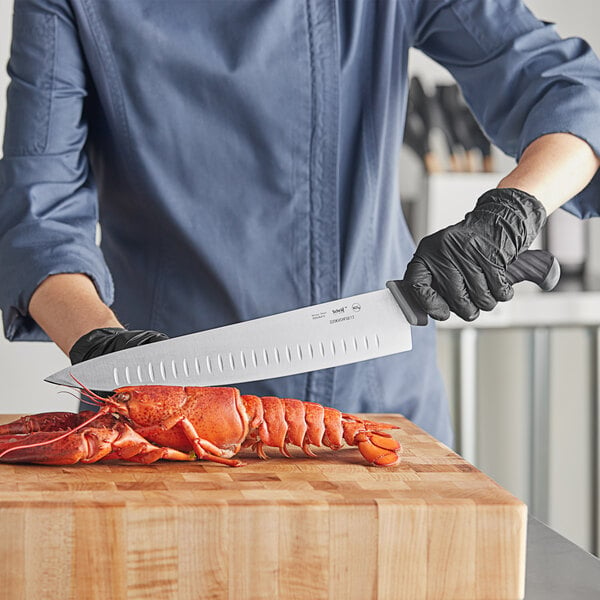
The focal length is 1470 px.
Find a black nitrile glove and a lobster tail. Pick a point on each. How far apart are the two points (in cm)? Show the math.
Black nitrile glove: at (475, 255), depth ~ 120.3 cm
Lobster tail: at (314, 428), depth ~ 121.5 cm
Gap across the image ~ 19.5 cm
Depth gap = 121.5 - 120.3 = 1.2 cm
Straight-line distance = sqrt(gap across the image**2 + depth gap**2) = sqrt(19.5**2 + 1.2**2) = 19.5 cm
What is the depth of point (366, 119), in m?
1.417
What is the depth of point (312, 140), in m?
1.385
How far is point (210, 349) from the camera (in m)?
1.239
